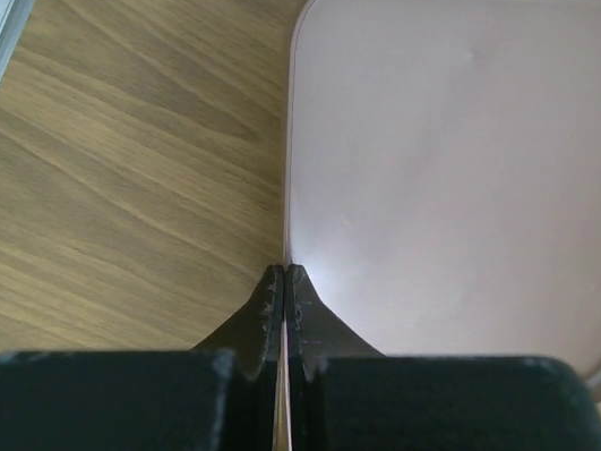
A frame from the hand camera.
The surface at (516, 341) sits 214 mm from the camera.
The depth of the surface at (563, 154) is 188 mm.
The surface at (22, 297) has a depth from the camera of 192 mm.
Looking through the camera, the brownish-pink lid @ (468, 151) is about 181 mm away.
The range from the camera to the surface at (122, 298) is 197 mm.
